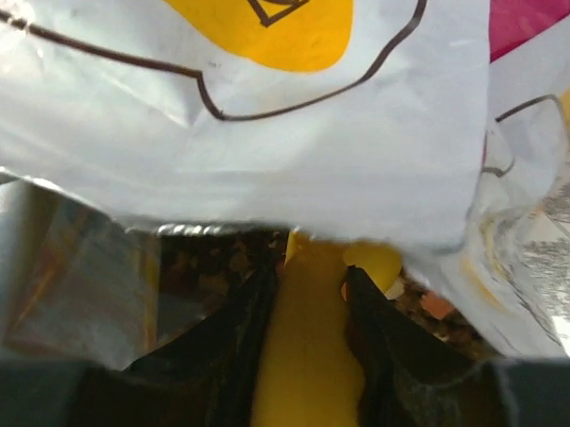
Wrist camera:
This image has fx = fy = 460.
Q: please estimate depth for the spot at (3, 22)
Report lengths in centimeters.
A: 7.4 centimeters
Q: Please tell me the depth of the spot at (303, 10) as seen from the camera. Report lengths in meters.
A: 0.091 meters
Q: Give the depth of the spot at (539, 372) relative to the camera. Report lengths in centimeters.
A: 3.2 centimeters
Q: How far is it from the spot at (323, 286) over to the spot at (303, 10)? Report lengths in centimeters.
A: 7.1 centimeters
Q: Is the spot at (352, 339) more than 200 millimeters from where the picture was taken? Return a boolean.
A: false
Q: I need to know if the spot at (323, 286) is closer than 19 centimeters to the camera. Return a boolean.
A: true
